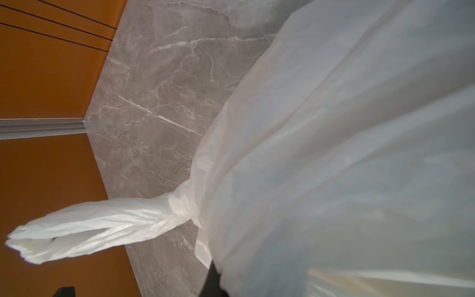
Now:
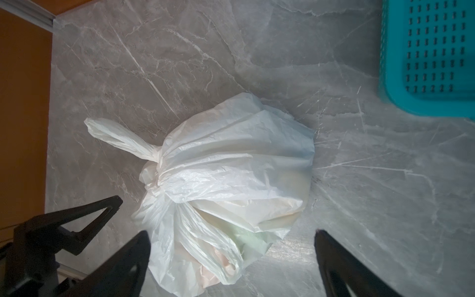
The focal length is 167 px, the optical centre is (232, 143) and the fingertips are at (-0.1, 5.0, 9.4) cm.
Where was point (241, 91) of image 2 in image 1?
[256, 44]
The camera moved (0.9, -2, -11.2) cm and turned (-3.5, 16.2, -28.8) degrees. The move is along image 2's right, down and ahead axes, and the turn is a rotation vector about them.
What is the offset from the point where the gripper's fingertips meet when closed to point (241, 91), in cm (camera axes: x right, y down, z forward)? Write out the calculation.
In image 1: (256, 44)
Lens distortion: small
Corrected for the turn = (256, 44) rotated by (3.5, -16.2, 28.8) degrees = (258, 47)
Disparity in y = 47 - 91 = -44 px
Pixels from centre = 47 - 143 = -96 px
Depth = (focal length * move down - pixels from centre * move ahead) / disparity = (167 * (-2) - (-96) * (-11.2)) / (-44) = (-334 - 1075.2) / (-44) = -1409.2 / (-44) = 32.0 cm
Right of the camera: about 1.6 cm
Down from the camera: about -9.3 cm
Offset = (right, down, depth) - fingertips = (1.6, -9.3, 32.0) - (-0.1, 5.0, 9.4) = (1.7, -14.3, 22.6) cm
Between the fingers? no
